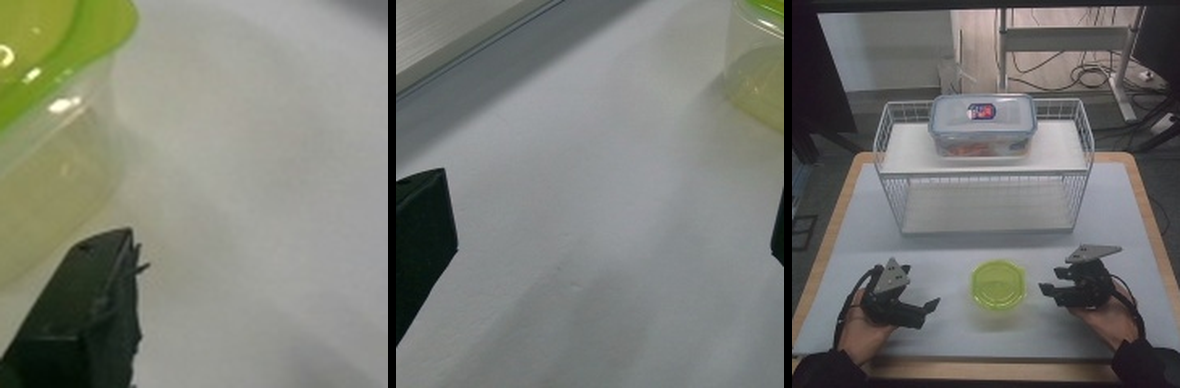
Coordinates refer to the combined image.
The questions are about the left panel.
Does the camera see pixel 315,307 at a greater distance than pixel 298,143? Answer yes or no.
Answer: No
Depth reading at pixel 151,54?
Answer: 202 mm
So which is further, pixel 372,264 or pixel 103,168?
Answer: Pixel 103,168
